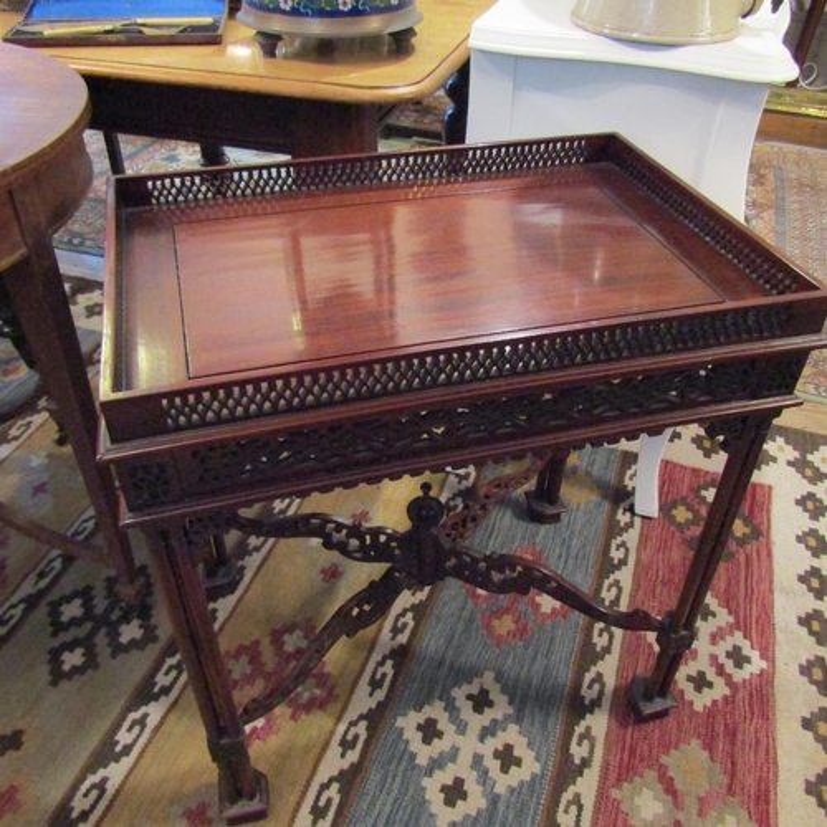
Prompt: Using depth, how far is the side table leg at pixel (700, 571) from the fretwork frieze at pixel (437, 434)?
Response: 1.5ft.

Prompt: How far is the side table leg at pixel (700, 571) from me, looking through this camera?
Response: 4.7ft.

Prompt: What's the overall length of the fretwork frieze at pixel (437, 434)?
Response: 2.3ft.

